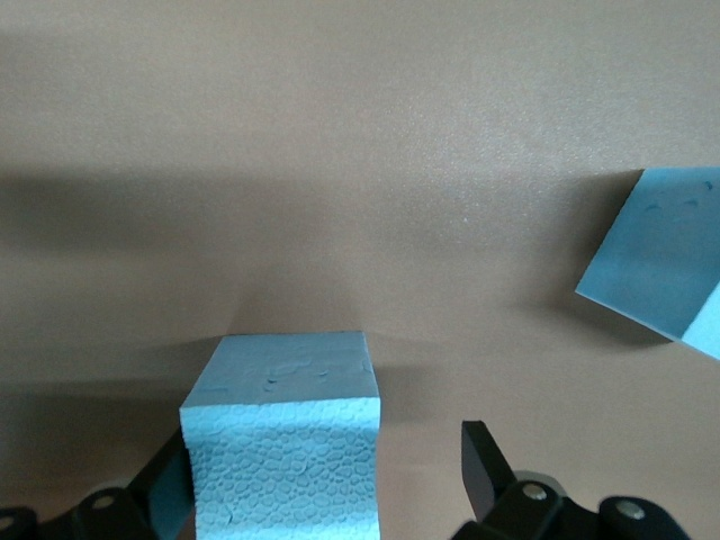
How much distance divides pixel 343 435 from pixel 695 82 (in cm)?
19.6

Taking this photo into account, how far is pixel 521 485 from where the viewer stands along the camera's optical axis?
10.8cm

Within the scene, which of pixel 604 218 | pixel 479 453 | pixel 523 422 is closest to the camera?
pixel 479 453

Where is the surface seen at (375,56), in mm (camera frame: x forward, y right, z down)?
(167, 5, -83)

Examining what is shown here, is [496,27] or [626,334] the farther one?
[626,334]

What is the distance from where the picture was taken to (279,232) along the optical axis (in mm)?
178

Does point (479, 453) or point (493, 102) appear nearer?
point (479, 453)

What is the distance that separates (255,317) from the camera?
0.184 meters

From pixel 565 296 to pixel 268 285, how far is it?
0.129m

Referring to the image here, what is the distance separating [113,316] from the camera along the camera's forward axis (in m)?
0.180

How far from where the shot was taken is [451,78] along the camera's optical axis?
17.0 centimetres

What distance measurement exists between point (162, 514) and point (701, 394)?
23.5 cm

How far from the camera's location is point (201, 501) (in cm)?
13.0

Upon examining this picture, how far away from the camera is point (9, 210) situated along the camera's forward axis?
6.65 inches

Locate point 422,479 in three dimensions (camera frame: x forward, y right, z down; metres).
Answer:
(0.207, 0.029, 0.100)

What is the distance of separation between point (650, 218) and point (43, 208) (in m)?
0.235

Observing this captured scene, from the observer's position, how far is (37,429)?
188 millimetres
